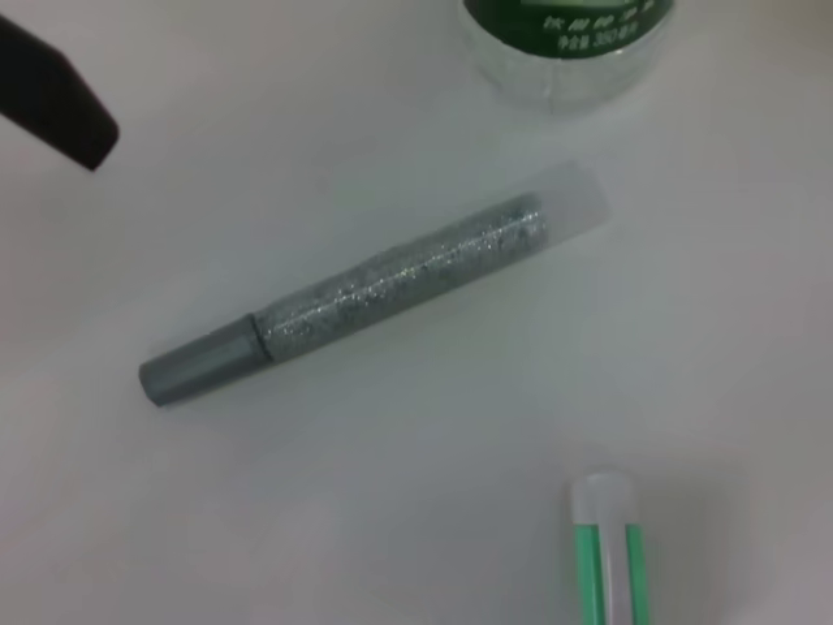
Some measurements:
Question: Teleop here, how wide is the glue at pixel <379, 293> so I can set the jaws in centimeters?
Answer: 1.5 centimetres

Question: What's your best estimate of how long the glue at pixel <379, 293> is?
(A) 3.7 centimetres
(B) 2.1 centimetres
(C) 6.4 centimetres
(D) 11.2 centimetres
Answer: (D) 11.2 centimetres

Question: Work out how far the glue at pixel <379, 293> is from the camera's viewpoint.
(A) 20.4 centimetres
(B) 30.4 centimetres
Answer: (A) 20.4 centimetres

